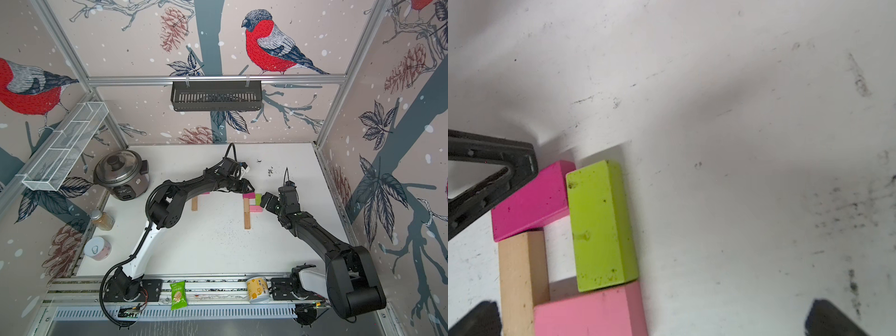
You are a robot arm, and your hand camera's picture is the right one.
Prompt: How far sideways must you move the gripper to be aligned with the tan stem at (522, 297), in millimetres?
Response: Left: 76 millimetres

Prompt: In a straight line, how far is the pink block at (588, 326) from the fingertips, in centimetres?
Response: 8.1 centimetres

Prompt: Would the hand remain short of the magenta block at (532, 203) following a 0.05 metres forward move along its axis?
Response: Yes

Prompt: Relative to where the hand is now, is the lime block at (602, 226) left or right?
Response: Left

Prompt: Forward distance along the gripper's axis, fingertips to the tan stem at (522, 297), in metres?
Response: 0.059 metres

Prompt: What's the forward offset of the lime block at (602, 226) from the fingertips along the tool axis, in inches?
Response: 2.6 inches

